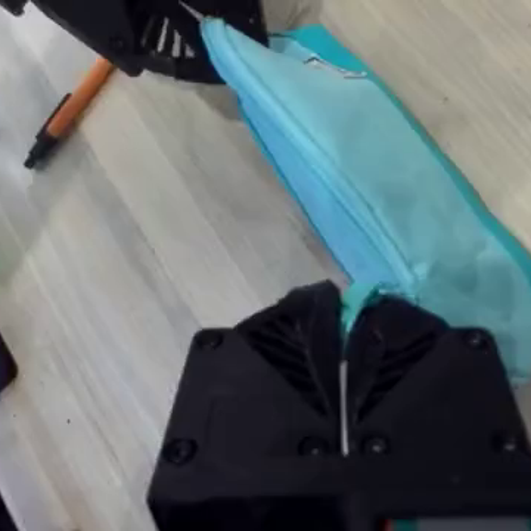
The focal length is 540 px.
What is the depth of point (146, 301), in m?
0.371
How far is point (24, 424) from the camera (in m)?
0.403
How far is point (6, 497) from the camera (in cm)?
40.7
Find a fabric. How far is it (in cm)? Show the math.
Position in the image: (415, 238)
Endpoints: (236, 31), (529, 376)
Size in the image = √((529 - 236)² + (376 - 31)²) = 453 px
True size ≈ 21.3 cm
Depth = focal length · true size / size in the image = 540 · 21.3 / 453 = 25.4 cm
